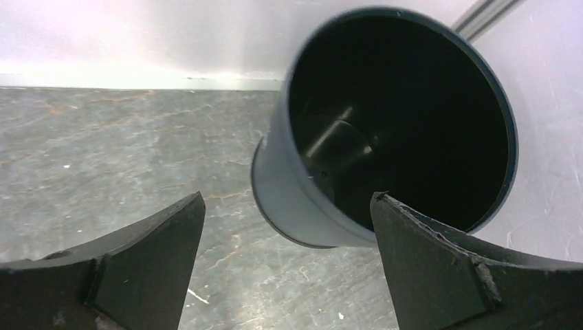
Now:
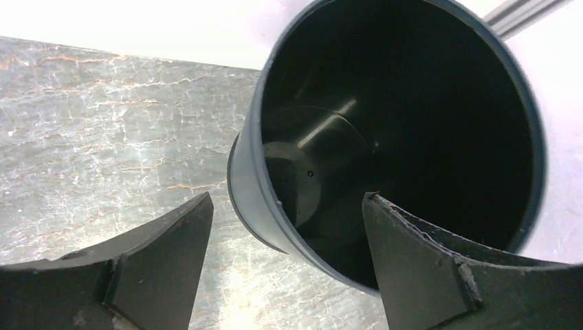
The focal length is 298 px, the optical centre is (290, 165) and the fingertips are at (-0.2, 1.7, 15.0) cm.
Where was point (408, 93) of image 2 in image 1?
[399, 93]
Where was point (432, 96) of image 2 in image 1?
[418, 93]
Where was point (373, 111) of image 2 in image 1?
[371, 112]
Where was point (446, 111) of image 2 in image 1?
[432, 103]
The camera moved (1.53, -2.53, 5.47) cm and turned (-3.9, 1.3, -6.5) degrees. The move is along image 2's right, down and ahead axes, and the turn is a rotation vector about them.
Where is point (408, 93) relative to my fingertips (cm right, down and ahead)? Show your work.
Match in image 1: (399, 93)
Lens distortion: small
With the camera's turn undone = (399, 93) rotated by (3.9, -1.3, 6.5) degrees = (402, 85)
Shift in y = 85 - 93 = -8 px, too small to triangulate
Depth ≈ 30.9 cm
Right of the camera ≈ 12.4 cm
Down from the camera ≈ -7.5 cm
From the fingertips = (right, down, depth) - fingertips = (12.4, -7.5, 30.9) - (-0.2, 1.7, 15.0) = (12.6, -9.2, 15.9) cm
Would the fingertips close on that exact spot? no
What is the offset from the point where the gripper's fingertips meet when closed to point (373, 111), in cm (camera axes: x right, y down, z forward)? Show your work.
Match in image 1: (371, 112)
Lens distortion: small
With the camera's turn undone = (371, 112) rotated by (3.9, -1.3, 6.5) degrees = (371, 100)
Shift in y = 100 - 111 = -11 px
Pixels from centre = 100 - 165 = -65 px
Depth = (focal length · move down - pixels from centre · move ahead) / shift = (298 · (-2.53) - (-65) · 5.47) / (-11) = (-753.94 - (-355.55)) / (-11) = -398.39 / (-11) = 36.2 cm
Right of the camera ≈ 10.2 cm
Down from the camera ≈ -6.7 cm
From the fingertips = (right, down, depth) - fingertips = (10.2, -6.7, 36.2) - (-0.2, 1.7, 15.0) = (10.4, -8.4, 21.2) cm
Would the fingertips close on that exact spot? no
